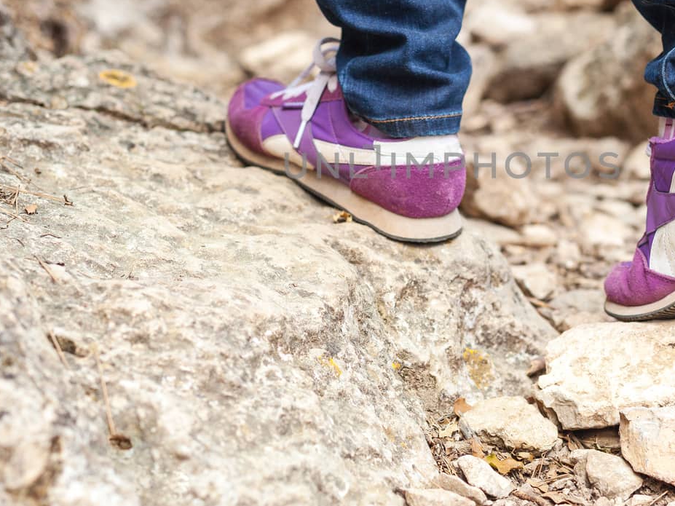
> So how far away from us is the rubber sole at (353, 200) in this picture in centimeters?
Approximately 102.5cm
